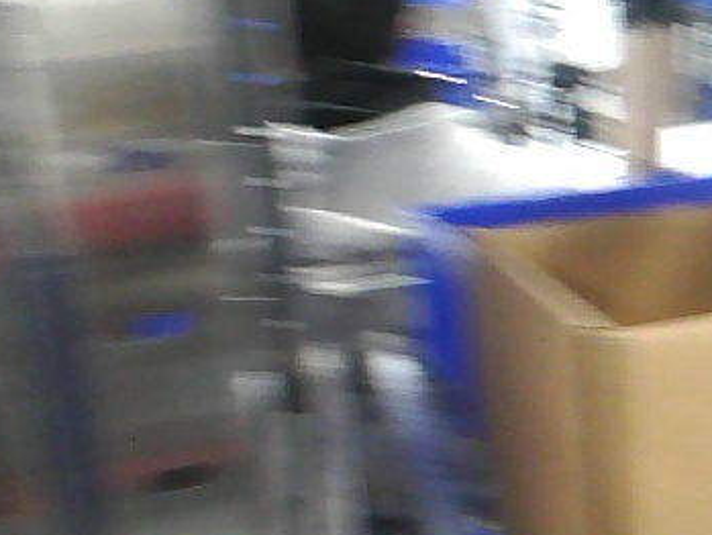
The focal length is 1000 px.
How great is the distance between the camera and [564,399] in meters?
0.324

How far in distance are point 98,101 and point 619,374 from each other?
162 mm

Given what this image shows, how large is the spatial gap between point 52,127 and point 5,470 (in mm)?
101

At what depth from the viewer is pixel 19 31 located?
0.267 metres

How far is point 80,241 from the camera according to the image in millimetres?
283

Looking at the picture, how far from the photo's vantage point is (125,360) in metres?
0.293

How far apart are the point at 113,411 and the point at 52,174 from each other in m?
0.070

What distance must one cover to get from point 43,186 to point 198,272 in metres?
0.047

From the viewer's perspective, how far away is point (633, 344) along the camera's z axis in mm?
280

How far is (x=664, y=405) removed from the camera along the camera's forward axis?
28.5cm

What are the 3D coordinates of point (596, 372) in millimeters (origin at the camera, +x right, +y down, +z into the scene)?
(71, 31, 294)

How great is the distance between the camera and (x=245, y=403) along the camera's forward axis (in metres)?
0.314

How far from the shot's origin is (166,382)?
0.297 m

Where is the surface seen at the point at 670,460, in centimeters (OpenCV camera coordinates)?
(9.2, 5.7, 29.0)

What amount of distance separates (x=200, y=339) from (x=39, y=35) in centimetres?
9.2

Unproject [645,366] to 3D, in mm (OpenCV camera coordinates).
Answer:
(82, 28, 281)

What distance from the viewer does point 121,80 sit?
0.274 metres
